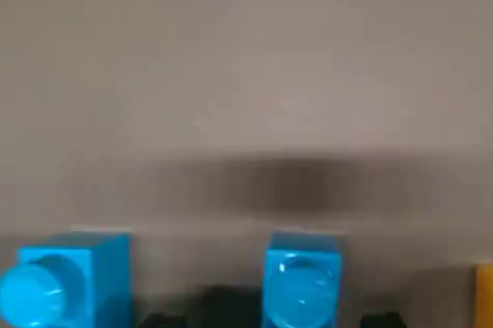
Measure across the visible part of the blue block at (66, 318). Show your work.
Real size ~ 5.6 cm
Endpoints: (6, 321), (129, 315)
Size in the image = sqrt((129 - 6)**2 + (321 - 315)**2) = 123 px
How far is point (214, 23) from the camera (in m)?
0.193
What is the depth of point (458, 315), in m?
0.207
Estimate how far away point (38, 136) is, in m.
0.199
